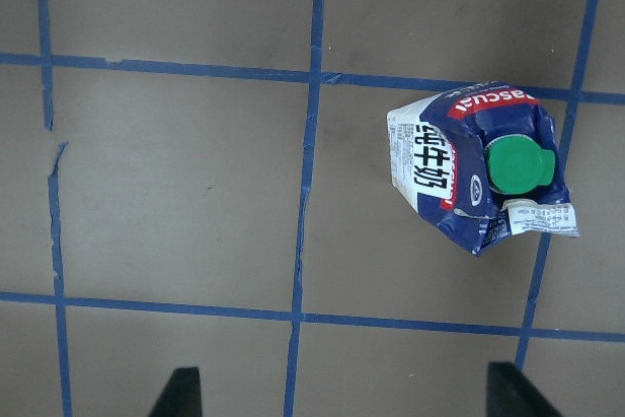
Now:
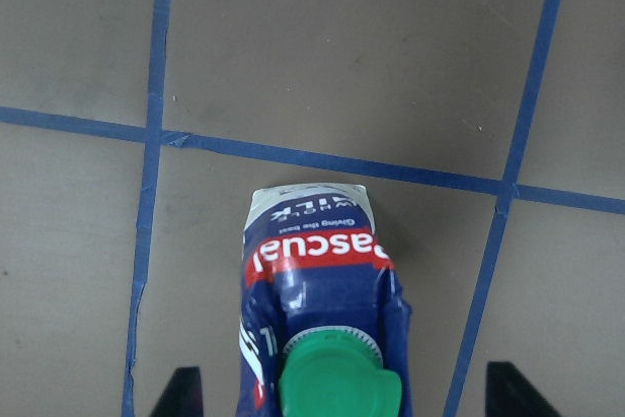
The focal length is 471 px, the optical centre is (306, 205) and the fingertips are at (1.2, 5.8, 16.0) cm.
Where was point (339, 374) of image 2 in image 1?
[521, 154]
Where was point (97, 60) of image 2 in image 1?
[275, 25]
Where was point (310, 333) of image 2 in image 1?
[499, 139]
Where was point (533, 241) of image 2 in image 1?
[595, 133]
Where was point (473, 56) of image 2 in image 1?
out of view
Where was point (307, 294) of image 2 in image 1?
[494, 120]
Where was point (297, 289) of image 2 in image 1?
[488, 118]
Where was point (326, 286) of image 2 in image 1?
[504, 115]
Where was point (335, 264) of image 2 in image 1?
[506, 104]
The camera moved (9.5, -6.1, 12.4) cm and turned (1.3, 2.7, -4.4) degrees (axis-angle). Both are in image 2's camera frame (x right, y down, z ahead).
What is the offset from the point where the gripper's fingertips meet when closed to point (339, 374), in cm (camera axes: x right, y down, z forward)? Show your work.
Match in image 1: (521, 154)
Lens distortion: small
Corrected for the turn = (521, 154) rotated by (-1.3, -2.7, 4.4) degrees = (497, 181)
Disparity in y = 181 - 374 = -193 px
Pixels from centre = 181 - 205 = -24 px
Depth = (focal length · move down - pixels from centre · move ahead) / disparity = (471 · (-6.1) - (-24) · 12.4) / (-193) = (-2873.1 - (-297.6)) / (-193) = -2575.5 / (-193) = 13.3 cm
Right of the camera = (x - centre x) · depth / focal length = (339 - 306) · 13.3 / 471 = 0.9 cm
Down from the camera = (y - centre y) · depth / focal length = (374 - 205) · 13.3 / 471 = 4.8 cm
Offset = (right, down, depth) - fingertips = (0.9, 4.8, 13.3) - (1.2, 5.8, 16.0) = (-0.3, -1.0, -2.7) cm
Is that point where the fingertips would close? maybe
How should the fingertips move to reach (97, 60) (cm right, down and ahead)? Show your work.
Match in image 1: (275, 25)
Lens distortion: small
Corrected for the turn = (275, 25) rotated by (-1.3, -2.7, 4.4) degrees = (266, 34)
Disparity in x = 266 - 97 = 169 px
Pixels from centre = 266 - 306 = -40 px
Depth = (focal length · move right - pixels from centre · move ahead) / disparity = (471 · 9.5 - (-40) · 12.4) / 169 = (4474.5 - (-496)) / 169 = 4970.5 / 169 = 29.4 cm
Right of the camera = (x - centre x) · depth / focal length = (97 - 306) · 29.4 / 471 = -13.0 cm
Down from the camera = (y - centre y) · depth / focal length = (60 - 205) · 29.4 / 471 = -9.1 cm
Offset = (right, down, depth) - fingertips = (-13.0, -9.1, 29.4) - (1.2, 5.8, 16.0) = (-14.2, -14.9, 13.4) cm
Is that point where the fingertips would close? no
